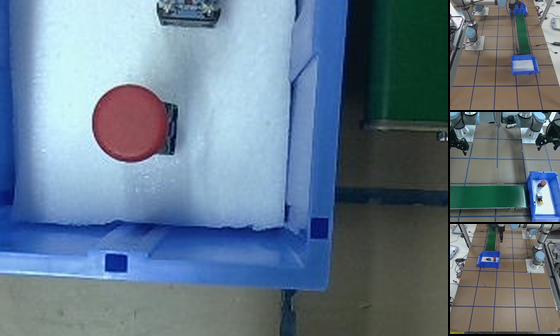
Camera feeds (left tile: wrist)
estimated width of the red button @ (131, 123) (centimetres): 4
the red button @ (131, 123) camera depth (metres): 0.37
